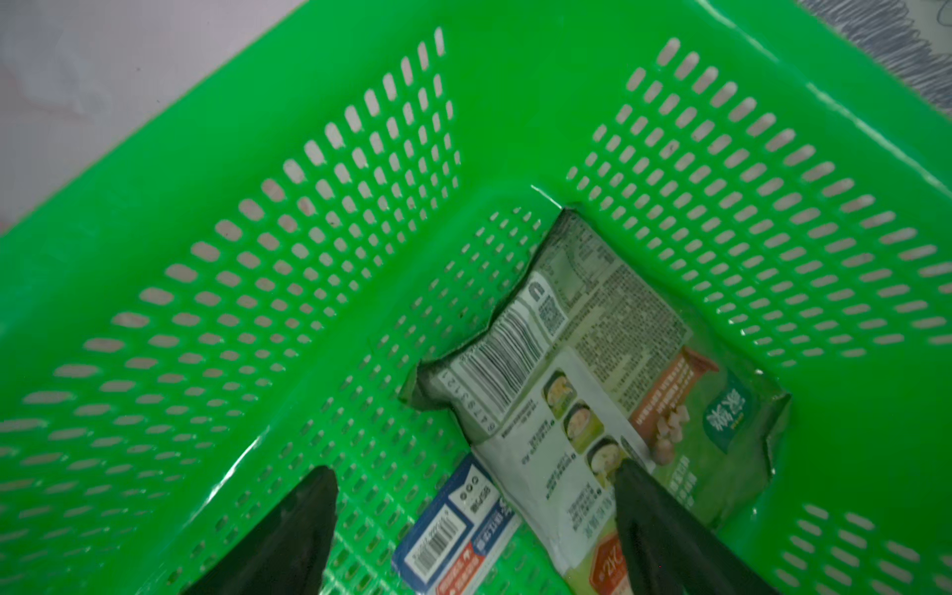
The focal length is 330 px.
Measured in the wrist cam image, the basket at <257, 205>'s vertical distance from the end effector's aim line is 6 centimetres up.
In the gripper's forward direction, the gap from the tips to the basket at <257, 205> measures 4 centimetres.
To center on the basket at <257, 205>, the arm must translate left.
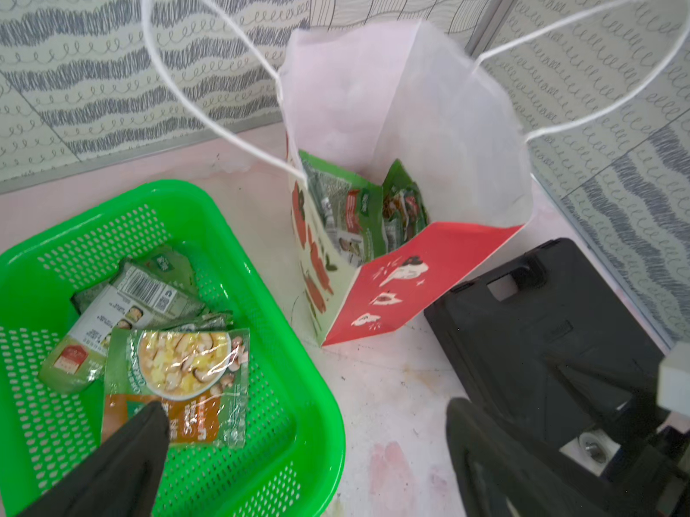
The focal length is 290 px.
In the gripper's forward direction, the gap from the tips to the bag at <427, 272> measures 14 centimetres.
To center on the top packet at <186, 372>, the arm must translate left.
